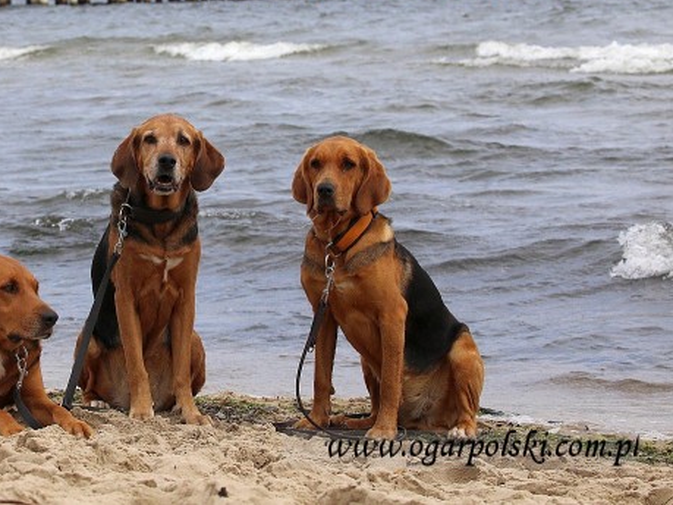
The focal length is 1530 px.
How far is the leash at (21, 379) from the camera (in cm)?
592.6
